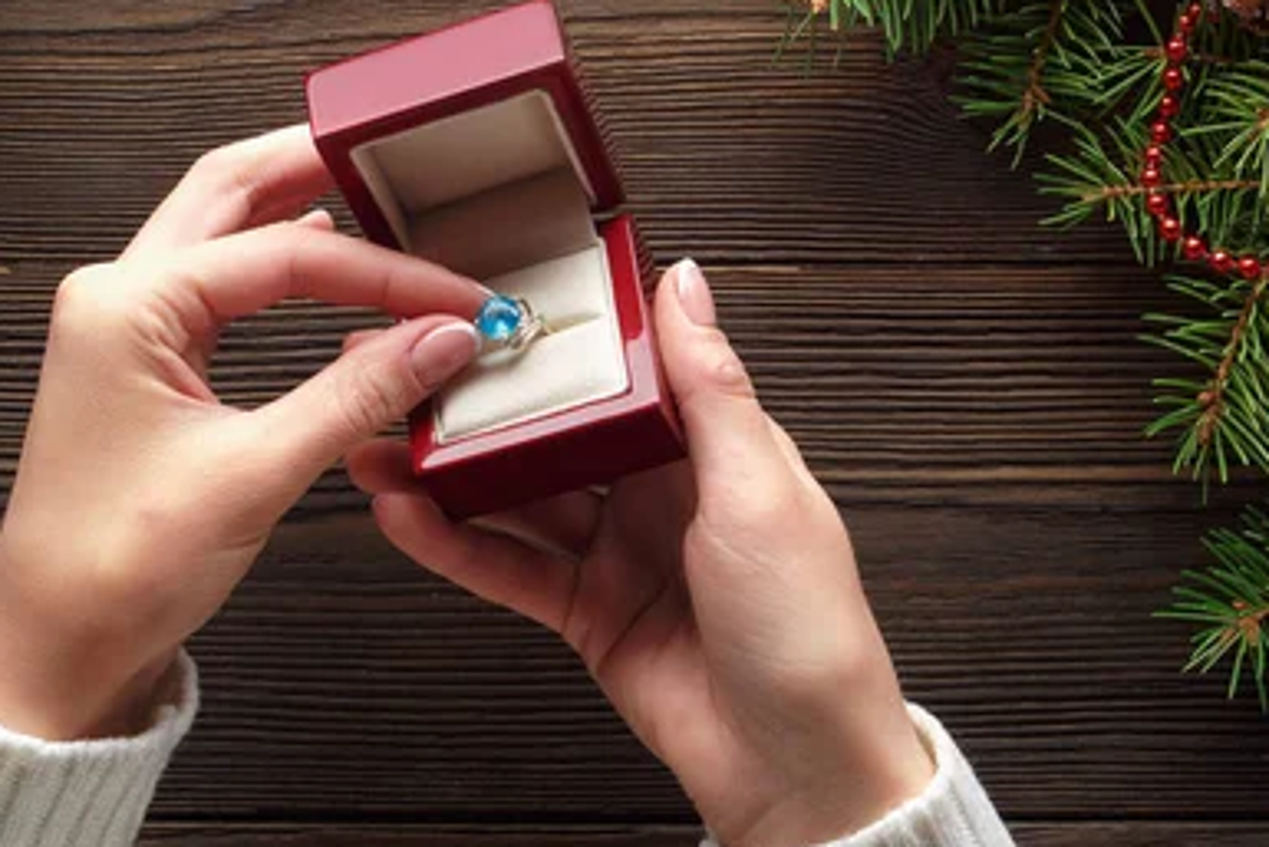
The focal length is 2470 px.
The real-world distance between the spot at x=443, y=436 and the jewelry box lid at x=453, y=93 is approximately 0.081 metres.
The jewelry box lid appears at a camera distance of 0.555 metres.
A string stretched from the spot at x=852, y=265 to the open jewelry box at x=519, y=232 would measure 0.118 metres.
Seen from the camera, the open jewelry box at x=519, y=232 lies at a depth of 0.605 metres.
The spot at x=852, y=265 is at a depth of 0.683 metres.
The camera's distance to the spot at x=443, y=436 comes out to 0.579 metres.
